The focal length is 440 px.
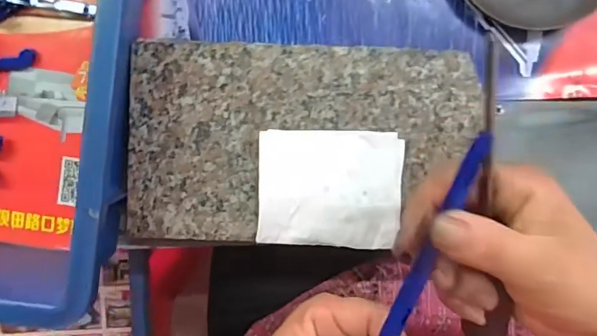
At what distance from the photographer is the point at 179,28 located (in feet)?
1.008

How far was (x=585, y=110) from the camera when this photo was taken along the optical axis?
30.2 cm

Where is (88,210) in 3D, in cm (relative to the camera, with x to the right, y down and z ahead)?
(-11.7, 2.3, 24.7)

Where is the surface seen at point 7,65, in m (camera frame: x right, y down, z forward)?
(-0.207, -0.073, 0.305)

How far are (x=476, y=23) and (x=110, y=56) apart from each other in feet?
0.799

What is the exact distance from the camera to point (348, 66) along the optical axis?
28.6 cm

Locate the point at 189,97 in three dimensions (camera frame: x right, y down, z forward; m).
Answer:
(-0.074, -0.048, 0.291)

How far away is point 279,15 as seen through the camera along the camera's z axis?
1.004ft

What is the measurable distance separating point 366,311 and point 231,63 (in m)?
0.173

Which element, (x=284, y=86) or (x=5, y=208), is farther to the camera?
(x=5, y=208)

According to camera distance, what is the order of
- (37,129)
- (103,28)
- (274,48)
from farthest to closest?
(37,129)
(274,48)
(103,28)

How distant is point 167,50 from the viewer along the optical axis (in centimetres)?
28.7

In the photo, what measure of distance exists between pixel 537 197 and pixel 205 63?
209 millimetres

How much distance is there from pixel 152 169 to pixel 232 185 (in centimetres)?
5.5

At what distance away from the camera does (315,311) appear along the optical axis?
0.253 meters

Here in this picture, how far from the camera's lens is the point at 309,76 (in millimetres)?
288

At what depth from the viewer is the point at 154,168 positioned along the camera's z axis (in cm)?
29.8

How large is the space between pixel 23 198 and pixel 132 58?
5.46 inches

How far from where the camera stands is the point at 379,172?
291 mm

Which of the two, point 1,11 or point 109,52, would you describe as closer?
point 109,52

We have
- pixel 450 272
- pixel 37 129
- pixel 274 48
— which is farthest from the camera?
pixel 37 129

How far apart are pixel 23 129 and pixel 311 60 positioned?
8.47 inches

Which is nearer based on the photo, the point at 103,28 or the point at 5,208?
the point at 103,28
